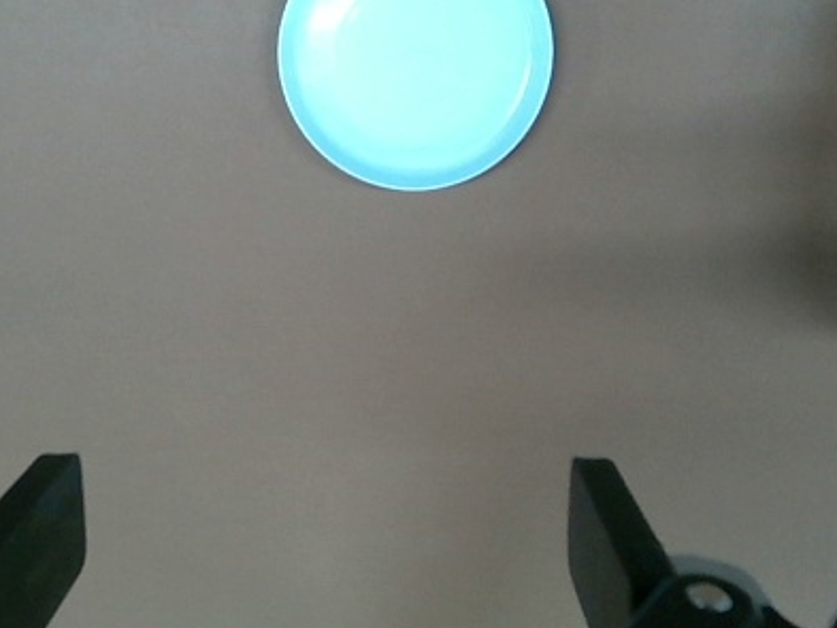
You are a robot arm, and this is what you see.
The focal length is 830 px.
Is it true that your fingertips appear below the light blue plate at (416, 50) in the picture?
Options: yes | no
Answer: yes
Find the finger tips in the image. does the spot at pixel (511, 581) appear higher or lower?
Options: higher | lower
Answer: lower
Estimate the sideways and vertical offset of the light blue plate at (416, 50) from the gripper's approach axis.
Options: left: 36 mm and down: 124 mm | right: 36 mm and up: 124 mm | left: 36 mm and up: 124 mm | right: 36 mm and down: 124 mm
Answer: right: 36 mm and up: 124 mm
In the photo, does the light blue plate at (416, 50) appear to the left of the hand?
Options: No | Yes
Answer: No
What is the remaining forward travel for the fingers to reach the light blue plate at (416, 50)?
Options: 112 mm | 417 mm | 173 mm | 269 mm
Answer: 417 mm
